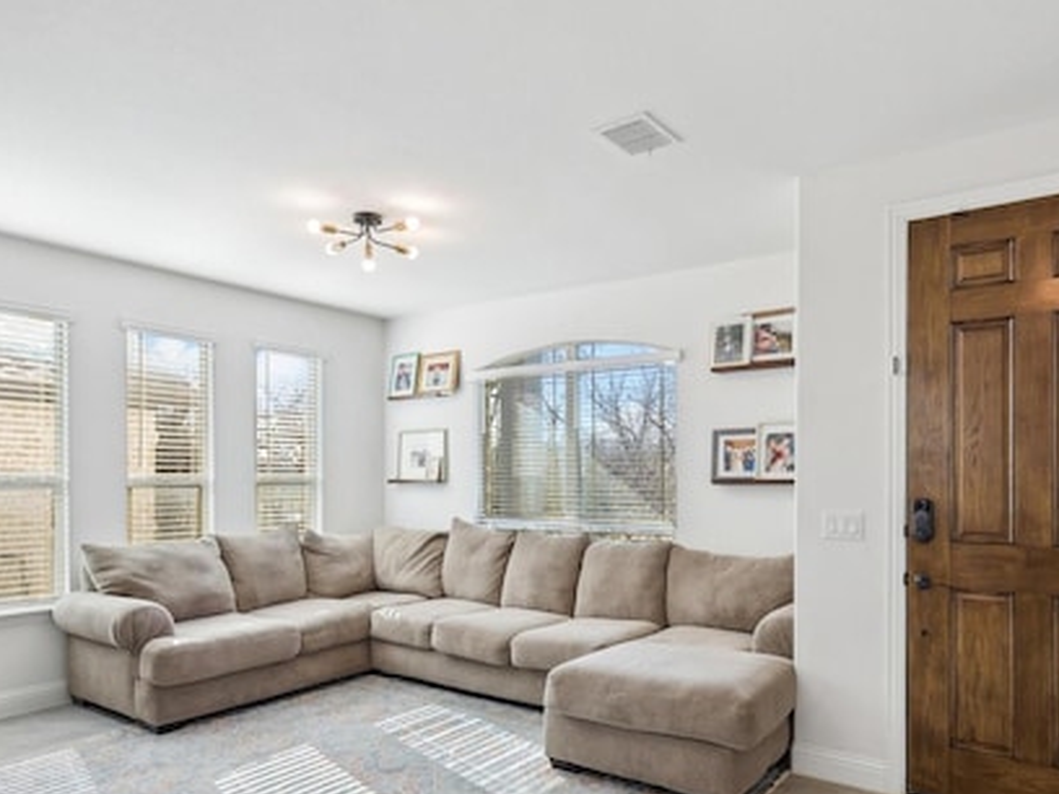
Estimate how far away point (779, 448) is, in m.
4.46
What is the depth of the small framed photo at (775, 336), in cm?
445.7
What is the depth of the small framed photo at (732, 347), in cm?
461.3
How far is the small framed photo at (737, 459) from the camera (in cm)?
461.7
